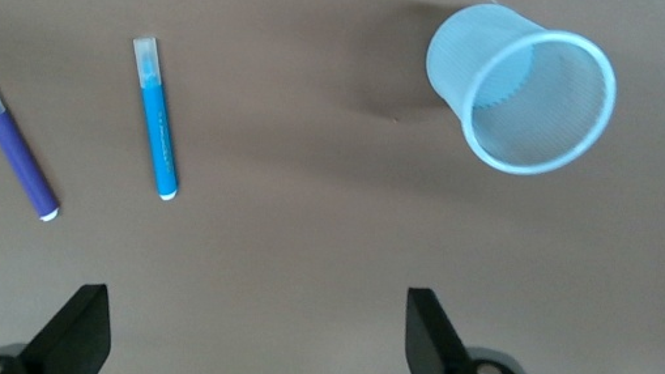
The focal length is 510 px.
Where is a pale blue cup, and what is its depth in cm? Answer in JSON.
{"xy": [531, 88], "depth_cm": 37.5}
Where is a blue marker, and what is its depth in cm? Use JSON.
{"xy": [144, 45], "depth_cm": 36.8}
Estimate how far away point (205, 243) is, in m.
0.445
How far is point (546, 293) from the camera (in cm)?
47.9
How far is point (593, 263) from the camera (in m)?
0.467
